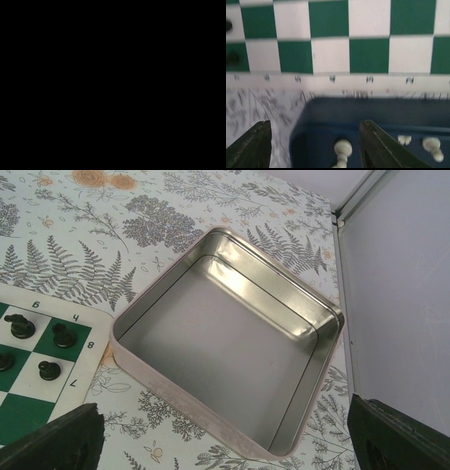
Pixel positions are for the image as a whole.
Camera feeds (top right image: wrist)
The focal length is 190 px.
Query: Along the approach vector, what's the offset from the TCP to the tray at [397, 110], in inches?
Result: 2.6 in from the fingertips.
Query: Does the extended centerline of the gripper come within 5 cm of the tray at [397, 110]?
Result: No
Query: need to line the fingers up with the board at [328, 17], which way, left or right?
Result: The answer is right.
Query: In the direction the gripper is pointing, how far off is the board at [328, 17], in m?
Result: Still 0.114 m.
